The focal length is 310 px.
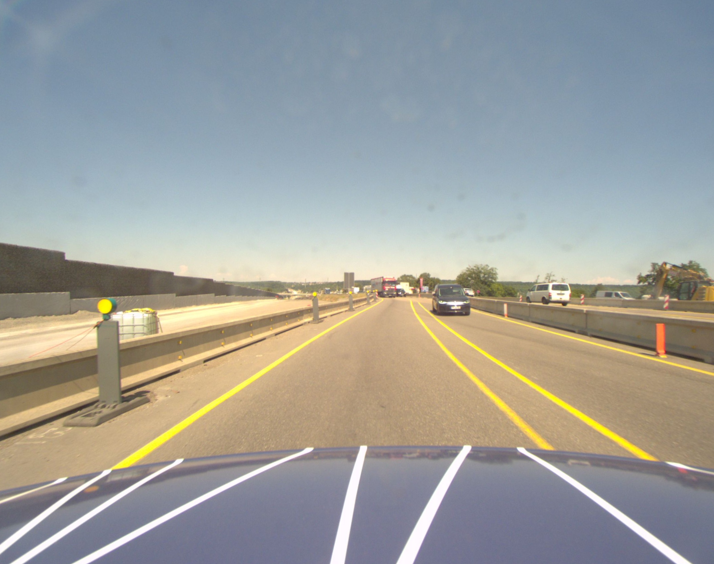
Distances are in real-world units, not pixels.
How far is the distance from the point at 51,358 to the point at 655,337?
16004 mm

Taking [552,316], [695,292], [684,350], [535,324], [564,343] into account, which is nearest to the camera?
[684,350]

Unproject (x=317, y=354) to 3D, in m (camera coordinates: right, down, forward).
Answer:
(-1.03, 1.91, 8.04)

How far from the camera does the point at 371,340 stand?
996cm

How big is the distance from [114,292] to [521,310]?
34417mm

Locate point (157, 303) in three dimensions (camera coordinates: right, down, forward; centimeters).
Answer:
(-2409, 261, 3772)

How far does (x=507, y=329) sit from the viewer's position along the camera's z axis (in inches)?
460

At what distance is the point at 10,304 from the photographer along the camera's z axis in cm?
1892

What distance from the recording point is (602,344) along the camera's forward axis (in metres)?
8.31

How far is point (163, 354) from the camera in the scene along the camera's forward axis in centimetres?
571

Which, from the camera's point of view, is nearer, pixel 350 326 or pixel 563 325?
pixel 563 325

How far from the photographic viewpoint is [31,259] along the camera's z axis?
68.0 feet

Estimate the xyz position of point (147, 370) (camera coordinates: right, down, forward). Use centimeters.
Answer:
(-361, 153, 533)

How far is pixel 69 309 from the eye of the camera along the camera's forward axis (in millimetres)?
23558

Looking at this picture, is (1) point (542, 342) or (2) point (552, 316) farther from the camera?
(2) point (552, 316)

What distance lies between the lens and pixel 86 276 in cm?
2588

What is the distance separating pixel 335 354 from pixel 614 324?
762cm

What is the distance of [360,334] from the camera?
37.2ft

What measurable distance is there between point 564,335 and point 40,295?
30.2m

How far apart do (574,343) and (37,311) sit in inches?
1180

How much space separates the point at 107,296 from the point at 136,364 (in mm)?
30338

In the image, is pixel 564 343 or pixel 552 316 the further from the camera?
pixel 552 316

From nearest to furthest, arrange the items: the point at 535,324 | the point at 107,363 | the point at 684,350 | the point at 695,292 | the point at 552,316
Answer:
the point at 107,363 < the point at 684,350 < the point at 552,316 < the point at 535,324 < the point at 695,292
